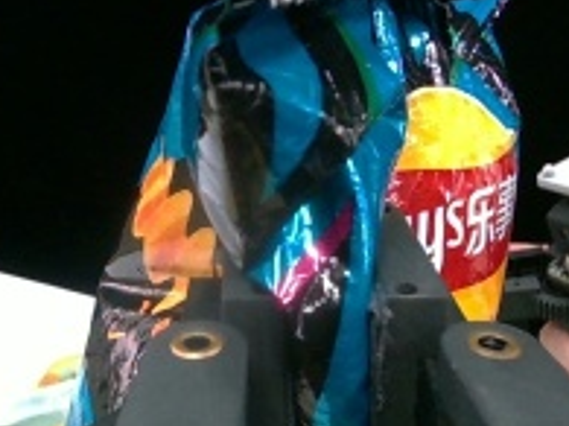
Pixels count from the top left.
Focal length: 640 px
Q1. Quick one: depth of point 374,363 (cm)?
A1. 8.3 cm

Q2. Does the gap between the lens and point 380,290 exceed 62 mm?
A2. Yes

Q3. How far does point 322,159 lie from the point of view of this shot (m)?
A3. 0.084 m

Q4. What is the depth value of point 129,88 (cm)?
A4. 124.4 cm

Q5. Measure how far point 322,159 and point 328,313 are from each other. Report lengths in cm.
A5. 2.1 cm

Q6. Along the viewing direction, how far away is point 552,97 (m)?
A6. 1.118 m

